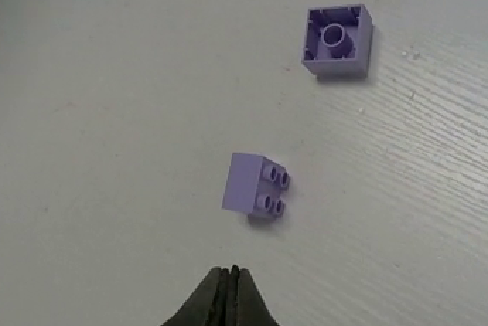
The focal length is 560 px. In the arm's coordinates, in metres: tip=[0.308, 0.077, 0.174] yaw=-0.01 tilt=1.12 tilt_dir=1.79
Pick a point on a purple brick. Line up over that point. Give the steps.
Purple brick: pixel (258, 183)
Going straight down, the gripper lands at: (372, 302)
Error right in the image: about -0.053 m
Error up in the image: about 0.061 m
Image right, in the arm's axes = (cos(yaw), sin(yaw)) = (cos(-0.01), sin(-0.01)) = (1.000, -0.010)
Image up, in the arm's axes = (-sin(yaw), cos(yaw)) = (0.010, 1.000)
Move = error right * image right + error up * image up = -0.053 * (1.000, -0.010) + 0.061 * (0.010, 1.000) = (-0.052, 0.062) m
New position = tip + move = (0.308, 0.077) + (-0.052, 0.062) = (0.256, 0.139) m
Distance to move = sqrt((-0.052)^2 + 0.062^2) = 0.081 m
Lined up to begin with (within 0.02 m)? 0.081 >= 0.02, so no
